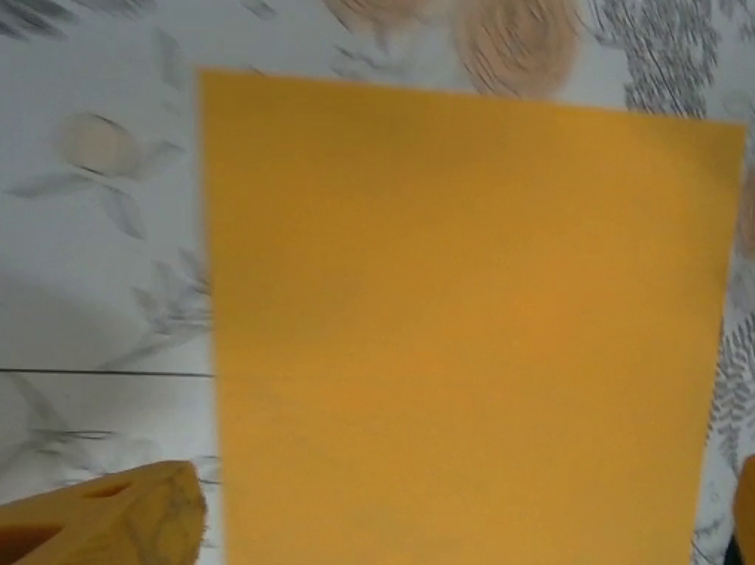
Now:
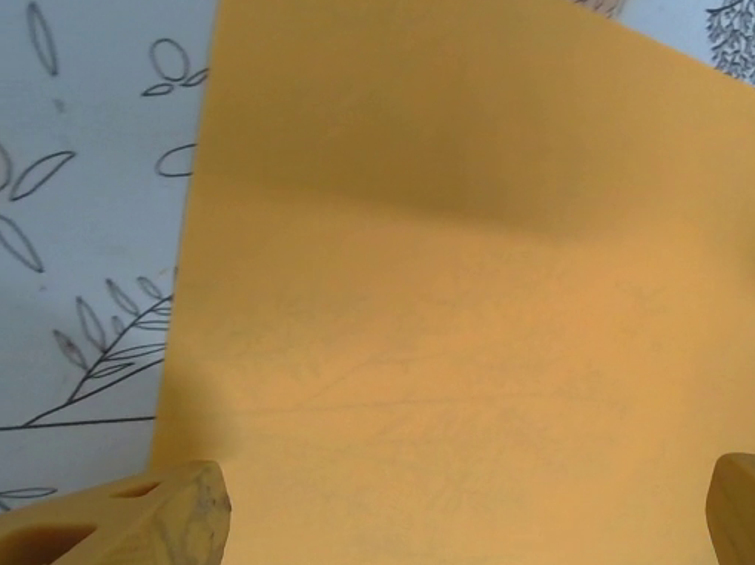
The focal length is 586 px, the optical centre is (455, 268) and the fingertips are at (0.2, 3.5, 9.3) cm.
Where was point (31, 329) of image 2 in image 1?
[119, 286]
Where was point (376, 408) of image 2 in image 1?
[373, 386]
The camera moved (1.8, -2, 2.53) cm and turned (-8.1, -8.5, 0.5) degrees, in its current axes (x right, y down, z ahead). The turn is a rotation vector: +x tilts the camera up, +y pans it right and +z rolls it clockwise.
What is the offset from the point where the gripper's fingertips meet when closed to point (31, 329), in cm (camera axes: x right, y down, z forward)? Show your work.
Same point in image 1: (119, 286)
Lens distortion: small
Corrected for the turn = (119, 286) rotated by (8.1, 8.5, -0.5) degrees = (225, 207)
Parallax in x = 225 - 31 = 194 px
Pixels from centre = 225 - 455 = -230 px
Depth = (focal length * move right - pixels from centre * move ahead) / parallax = (586 * 1.8 - (-230) * 2.53) / 194 = (1054.8 - (-581.9)) / 194 = 1636.7 / 194 = 8.4 cm
Right of the camera = (x - centre x) * depth / focal length = (31 - 455) * 8.4 / 586 = -6.1 cm
Down from the camera = (y - centre y) * depth / focal length = (329 - 268) * 8.4 / 586 = 0.9 cm
Offset = (right, down, depth) - fingertips = (-6.1, 0.9, 8.4) - (0.2, 3.5, 9.3) = (-6.3, -2.6, -0.9) cm
Would closing now pinch that exact spot? no
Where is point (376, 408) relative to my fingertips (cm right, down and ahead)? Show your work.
Same point in image 1: (373, 386)
Lens distortion: small
Corrected for the turn = (373, 386) rotated by (8.1, 8.5, -0.5) degrees = (462, 301)
Parallax in y = 301 - 408 = -107 px
Pixels from centre = 301 - 268 = 33 px
Depth = (focal length * move down - pixels from centre * move ahead) / parallax = (586 * (-2) - 33 * 2.53) / (-107) = (-1172 - 83.49) / (-107) = -1255.49 / (-107) = 11.7 cm
Right of the camera = (x - centre x) * depth / focal length = (376 - 455) * 11.7 / 586 = -1.6 cm
Down from the camera = (y - centre y) * depth / focal length = (408 - 268) * 11.7 / 586 = 2.8 cm
Offset = (right, down, depth) - fingertips = (-1.6, 2.8, 11.7) - (0.2, 3.5, 9.3) = (-1.8, -0.7, 2.4) cm
Would closing now pinch that exact spot? no
